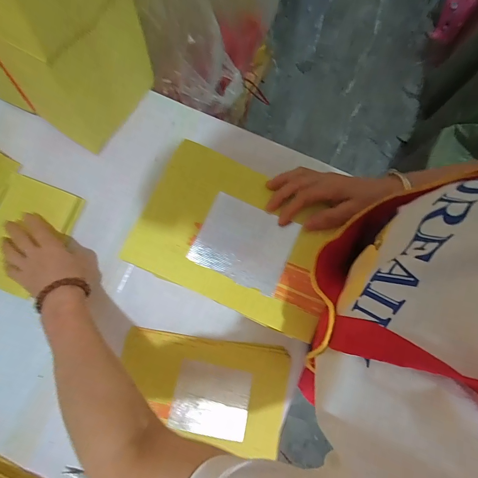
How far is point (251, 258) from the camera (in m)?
0.338
